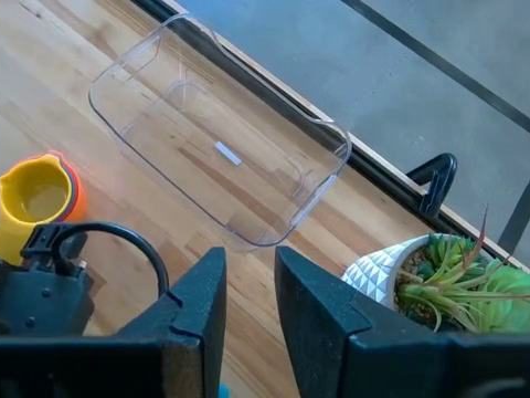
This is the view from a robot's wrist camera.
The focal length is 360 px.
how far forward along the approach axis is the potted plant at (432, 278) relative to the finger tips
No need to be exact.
170mm.

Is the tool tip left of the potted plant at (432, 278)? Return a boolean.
True

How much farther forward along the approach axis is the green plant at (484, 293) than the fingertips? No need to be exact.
142mm.

